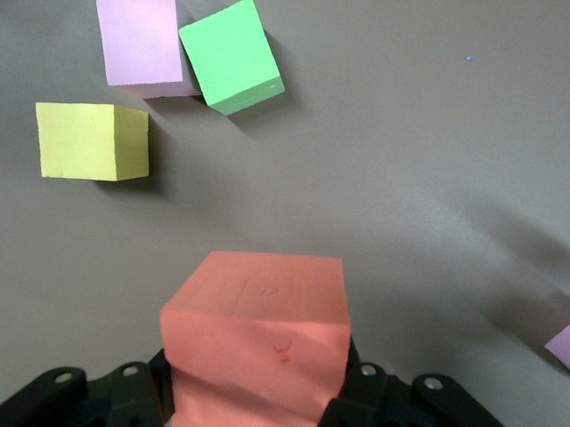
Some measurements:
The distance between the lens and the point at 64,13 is 0.312 m.
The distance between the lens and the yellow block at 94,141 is 0.272 m.
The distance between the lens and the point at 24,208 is 0.347 m.
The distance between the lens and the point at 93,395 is 0.102 m.
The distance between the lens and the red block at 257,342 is 0.111 m.
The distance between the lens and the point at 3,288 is 0.365 m.
